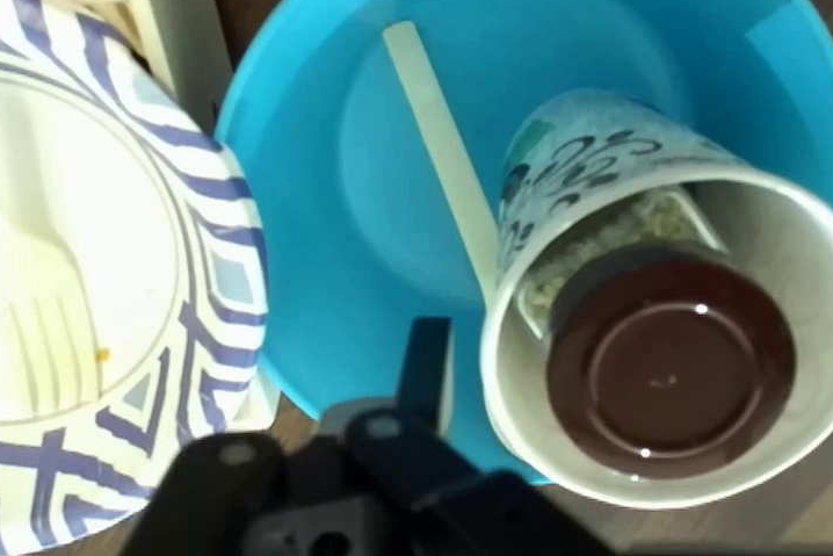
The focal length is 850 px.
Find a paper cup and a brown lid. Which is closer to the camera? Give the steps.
Paper cup: pixel (601, 149), depth: about 20.1 cm
Brown lid: pixel (673, 344), depth: about 14.6 cm
Comparison: 14.6 < 20.1
Answer: brown lid
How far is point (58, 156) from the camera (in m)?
0.229
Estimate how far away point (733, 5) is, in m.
0.225
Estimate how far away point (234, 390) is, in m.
0.225
